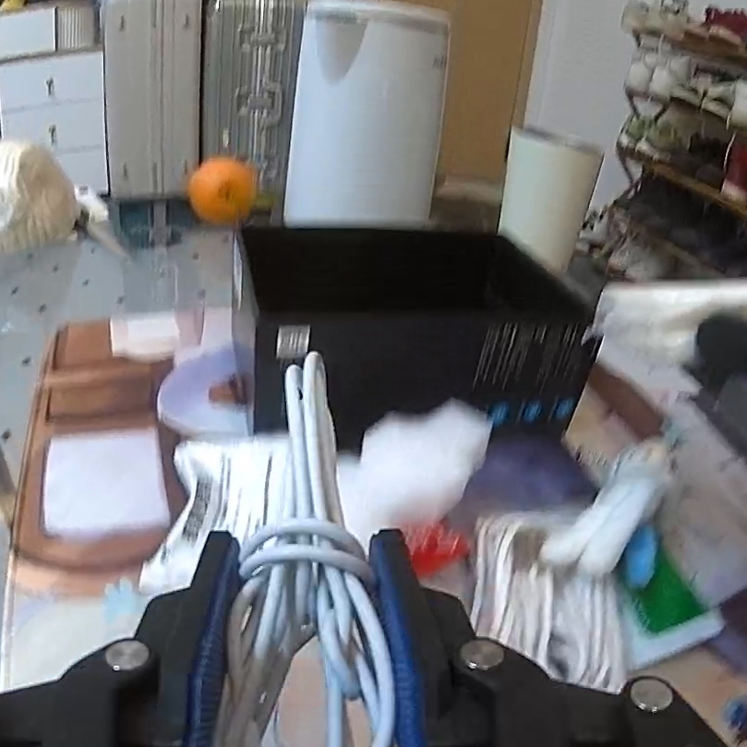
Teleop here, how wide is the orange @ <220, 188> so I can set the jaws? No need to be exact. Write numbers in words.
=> Six centimetres
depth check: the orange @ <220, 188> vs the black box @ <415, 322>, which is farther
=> The orange
